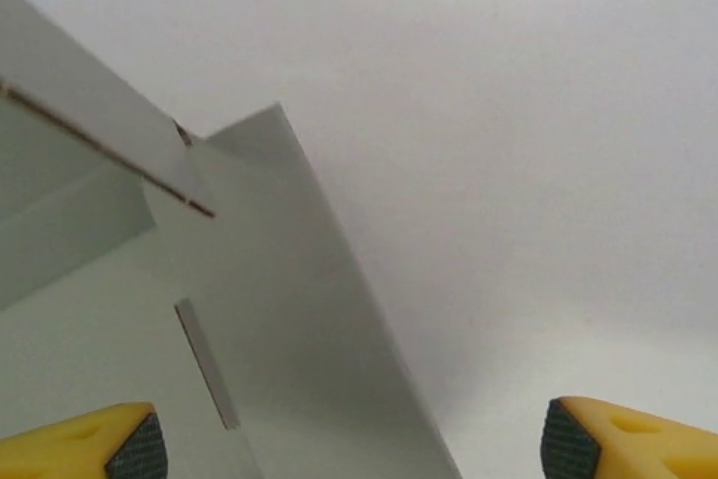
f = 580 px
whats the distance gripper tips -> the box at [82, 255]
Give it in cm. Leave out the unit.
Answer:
11.5
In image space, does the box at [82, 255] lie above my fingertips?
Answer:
yes
